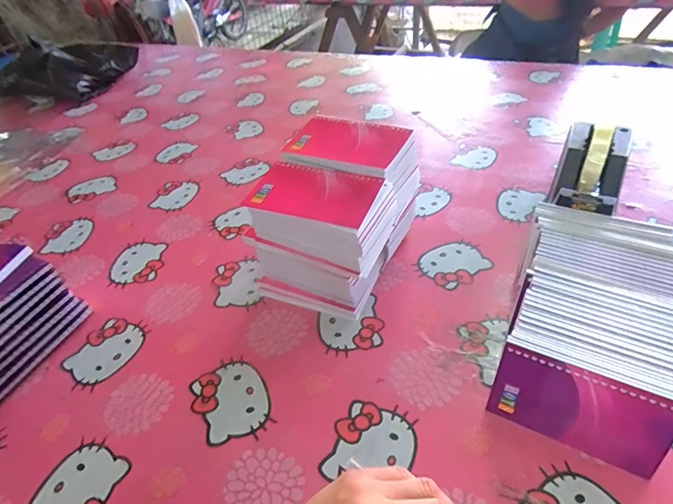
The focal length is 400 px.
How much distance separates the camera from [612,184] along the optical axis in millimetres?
467

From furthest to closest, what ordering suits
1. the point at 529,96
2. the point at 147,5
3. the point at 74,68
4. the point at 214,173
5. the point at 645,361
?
the point at 147,5, the point at 74,68, the point at 529,96, the point at 214,173, the point at 645,361

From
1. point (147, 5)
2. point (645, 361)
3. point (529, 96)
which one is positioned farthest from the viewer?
point (147, 5)

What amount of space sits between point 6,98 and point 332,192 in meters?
1.236

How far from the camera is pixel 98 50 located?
1.134 meters

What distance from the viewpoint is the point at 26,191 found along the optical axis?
2.439 ft

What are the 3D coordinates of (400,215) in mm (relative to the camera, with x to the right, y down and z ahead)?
(74, -42, 459)

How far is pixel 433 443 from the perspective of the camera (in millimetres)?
349

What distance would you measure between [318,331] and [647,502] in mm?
318

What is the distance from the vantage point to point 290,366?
0.426m

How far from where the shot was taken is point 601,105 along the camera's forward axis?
31.00 inches

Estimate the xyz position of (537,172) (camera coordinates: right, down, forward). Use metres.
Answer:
(0.322, -0.127, 0.629)

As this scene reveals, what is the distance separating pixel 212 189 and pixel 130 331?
28.5 centimetres

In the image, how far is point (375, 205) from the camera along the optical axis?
0.387 metres

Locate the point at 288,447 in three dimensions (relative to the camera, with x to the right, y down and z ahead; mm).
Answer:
(-43, 177, 365)

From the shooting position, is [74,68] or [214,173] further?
[74,68]

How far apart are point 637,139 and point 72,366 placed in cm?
89.0

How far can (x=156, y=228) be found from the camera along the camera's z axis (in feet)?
2.040

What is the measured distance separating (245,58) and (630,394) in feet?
3.937

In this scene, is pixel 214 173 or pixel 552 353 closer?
pixel 552 353

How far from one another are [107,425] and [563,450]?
0.421m

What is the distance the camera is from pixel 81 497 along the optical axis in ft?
1.167

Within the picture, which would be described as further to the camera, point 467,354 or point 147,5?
point 147,5
